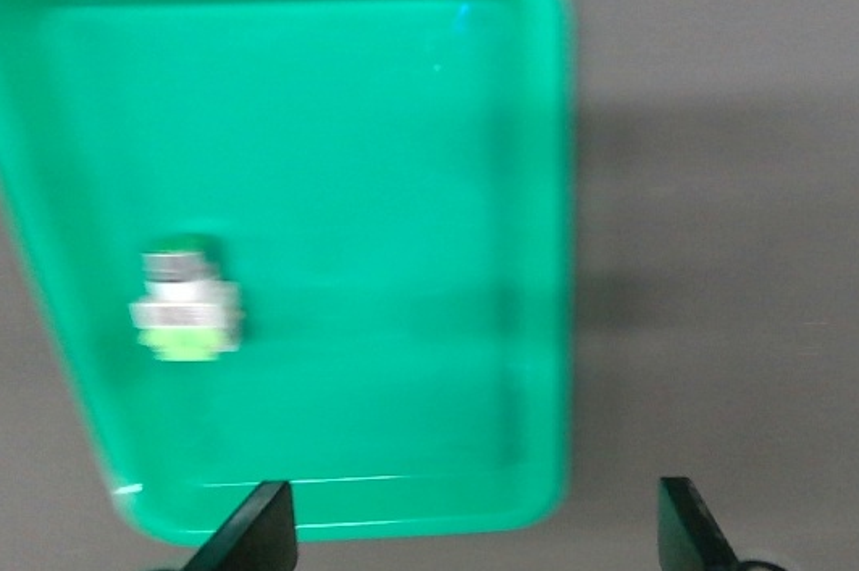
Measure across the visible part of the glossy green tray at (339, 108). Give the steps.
Actual span ~ 26.7 cm
Opposite edges: (21, 244), (570, 236)
Span in the image = sqrt((570 - 21)**2 + (244 - 236)**2) = 549 px
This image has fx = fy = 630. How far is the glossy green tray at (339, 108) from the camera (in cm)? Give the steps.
Depth = focal length * actual span / span in the image = 630 * 26.7 / 549 = 30.6 cm
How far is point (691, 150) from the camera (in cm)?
32.7
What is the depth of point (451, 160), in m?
0.323
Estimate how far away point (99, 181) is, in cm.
31.6
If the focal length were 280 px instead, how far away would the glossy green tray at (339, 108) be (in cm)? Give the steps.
Depth = focal length * actual span / span in the image = 280 * 26.7 / 549 = 13.6 cm
